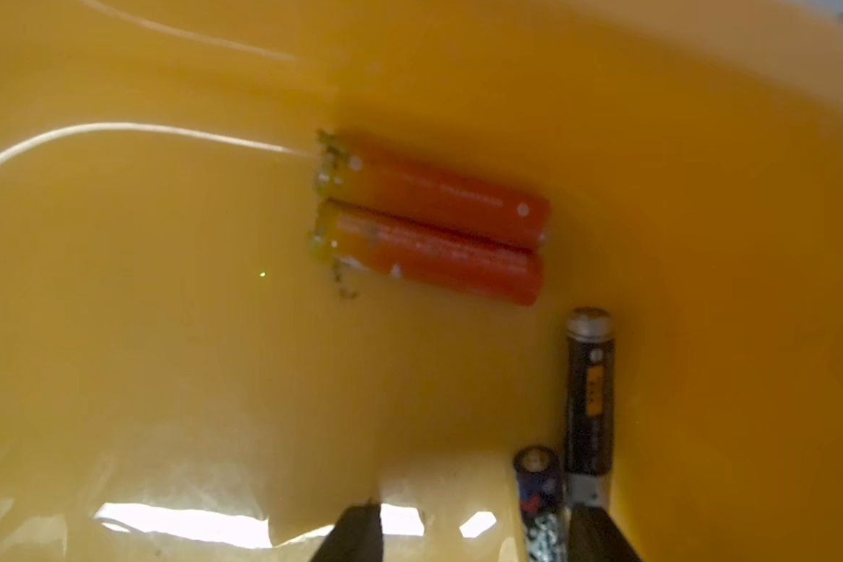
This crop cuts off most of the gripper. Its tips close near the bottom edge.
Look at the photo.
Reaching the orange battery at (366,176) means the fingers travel 2 centimetres left, 6 centimetres up and 2 centimetres forward.
